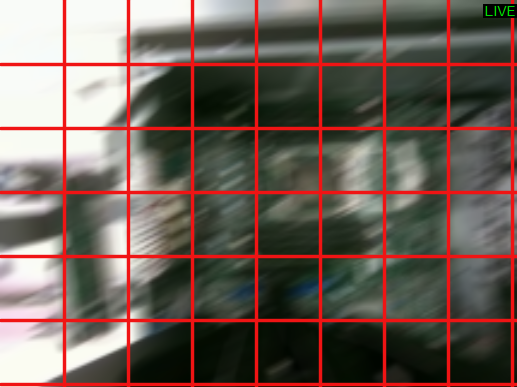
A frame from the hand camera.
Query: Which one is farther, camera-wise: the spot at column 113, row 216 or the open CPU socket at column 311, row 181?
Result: The open CPU socket at column 311, row 181.
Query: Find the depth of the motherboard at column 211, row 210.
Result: 13.8 inches.
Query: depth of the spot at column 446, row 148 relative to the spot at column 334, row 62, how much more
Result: 4.0 inches.
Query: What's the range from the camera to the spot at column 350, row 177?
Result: 13.6 inches.
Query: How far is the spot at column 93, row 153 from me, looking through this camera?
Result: 14.4 inches.
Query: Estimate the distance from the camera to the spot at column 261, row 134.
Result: 13.7 inches.
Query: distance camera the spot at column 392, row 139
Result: 13.9 inches.
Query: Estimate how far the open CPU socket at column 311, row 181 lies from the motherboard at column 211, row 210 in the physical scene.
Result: 4.5 inches.
